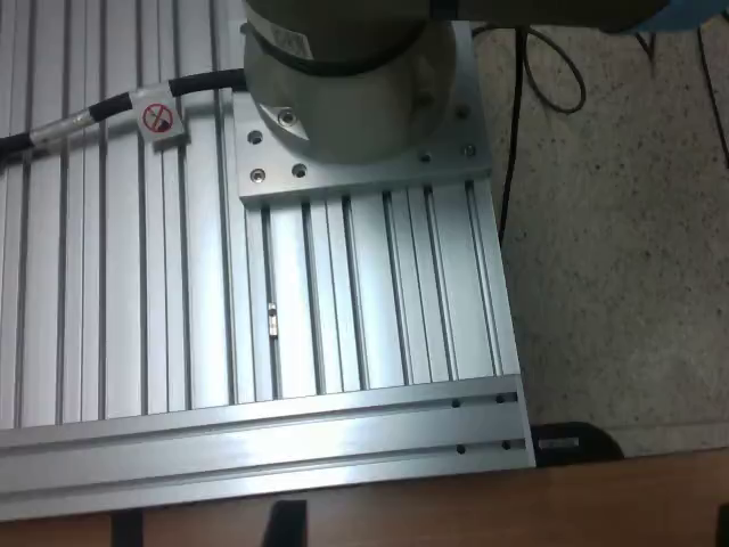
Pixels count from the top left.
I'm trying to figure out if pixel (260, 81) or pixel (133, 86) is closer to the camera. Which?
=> pixel (260, 81)
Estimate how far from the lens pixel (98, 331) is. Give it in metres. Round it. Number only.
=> 0.50
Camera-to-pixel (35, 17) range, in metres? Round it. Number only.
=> 0.58
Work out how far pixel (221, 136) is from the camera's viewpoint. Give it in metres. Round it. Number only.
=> 0.53
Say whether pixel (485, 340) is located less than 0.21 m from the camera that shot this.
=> No.
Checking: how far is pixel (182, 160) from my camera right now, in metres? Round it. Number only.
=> 0.53
